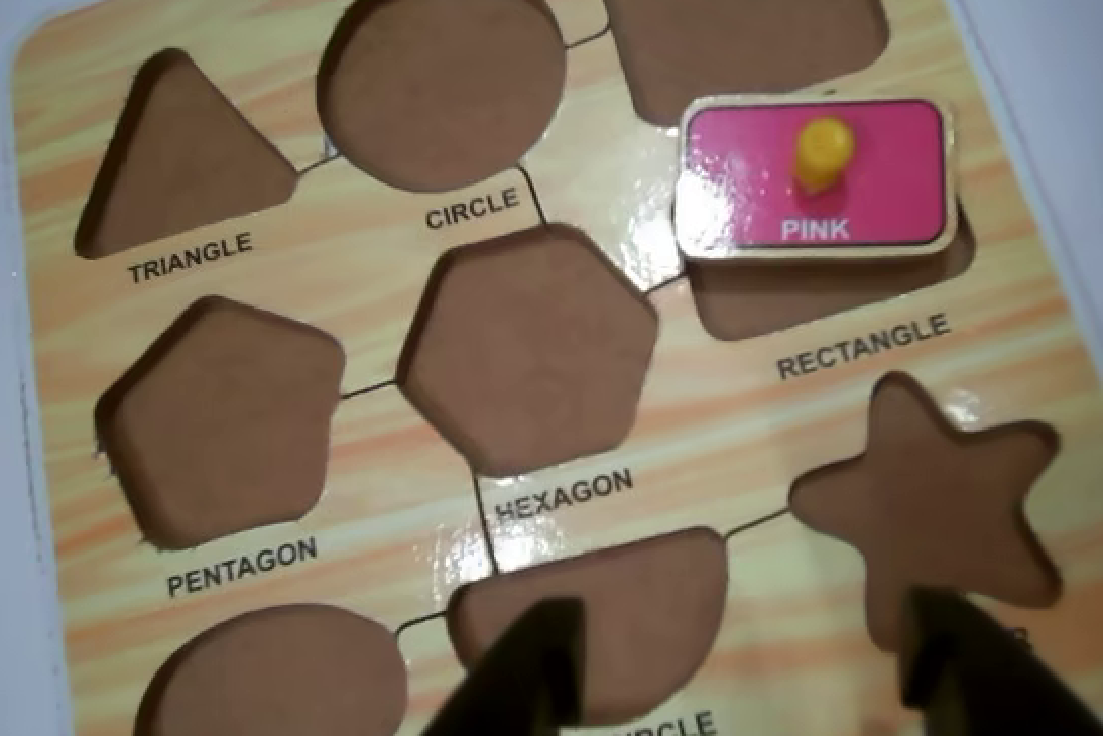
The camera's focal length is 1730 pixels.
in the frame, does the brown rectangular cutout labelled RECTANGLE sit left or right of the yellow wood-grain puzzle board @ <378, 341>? right
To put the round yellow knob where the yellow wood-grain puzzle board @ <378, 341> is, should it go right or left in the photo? left
